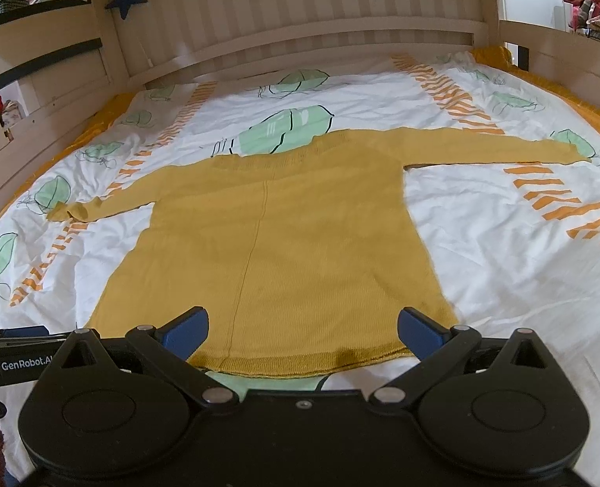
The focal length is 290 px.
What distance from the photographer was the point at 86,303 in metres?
0.312

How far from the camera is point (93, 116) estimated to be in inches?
37.16

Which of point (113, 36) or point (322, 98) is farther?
point (113, 36)

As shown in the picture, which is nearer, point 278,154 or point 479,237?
point 479,237

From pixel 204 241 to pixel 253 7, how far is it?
121.4cm

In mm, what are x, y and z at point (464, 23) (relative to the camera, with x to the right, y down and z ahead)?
(717, -978, 866)

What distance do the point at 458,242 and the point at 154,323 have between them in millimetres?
310

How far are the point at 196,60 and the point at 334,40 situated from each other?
634 mm

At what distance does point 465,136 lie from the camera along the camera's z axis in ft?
1.389

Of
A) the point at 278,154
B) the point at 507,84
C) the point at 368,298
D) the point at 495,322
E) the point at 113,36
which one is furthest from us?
the point at 113,36

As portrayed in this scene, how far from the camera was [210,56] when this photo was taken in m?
1.105

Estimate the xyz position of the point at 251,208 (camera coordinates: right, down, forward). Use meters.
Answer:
(-0.065, -0.047, 0.389)

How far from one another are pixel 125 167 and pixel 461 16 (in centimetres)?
146.1

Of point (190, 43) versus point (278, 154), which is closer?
point (278, 154)

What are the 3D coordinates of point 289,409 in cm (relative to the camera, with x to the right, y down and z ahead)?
(-0.2, 3.4, 5.4)

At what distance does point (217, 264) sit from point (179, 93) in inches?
42.14

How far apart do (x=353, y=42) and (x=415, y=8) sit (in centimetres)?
34.7

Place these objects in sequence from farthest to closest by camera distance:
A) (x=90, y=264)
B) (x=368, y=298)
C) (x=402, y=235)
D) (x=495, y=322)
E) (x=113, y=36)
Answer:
1. (x=113, y=36)
2. (x=90, y=264)
3. (x=402, y=235)
4. (x=368, y=298)
5. (x=495, y=322)

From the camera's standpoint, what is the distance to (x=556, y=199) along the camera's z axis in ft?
0.860

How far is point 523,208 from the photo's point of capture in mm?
268

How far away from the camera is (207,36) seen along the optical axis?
1061 mm

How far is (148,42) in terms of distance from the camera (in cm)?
104.9

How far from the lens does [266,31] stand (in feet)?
3.388
